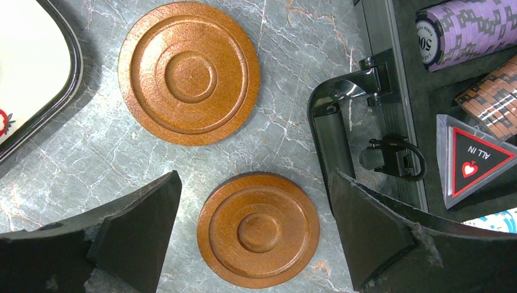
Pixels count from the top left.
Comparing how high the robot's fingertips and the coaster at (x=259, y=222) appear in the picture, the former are higher.
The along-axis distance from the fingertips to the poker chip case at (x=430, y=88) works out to 6.1 cm.
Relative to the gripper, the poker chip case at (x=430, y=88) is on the right.
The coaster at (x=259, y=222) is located 10.1 cm from the end effector's fingertips.
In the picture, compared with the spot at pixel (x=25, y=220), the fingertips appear higher.
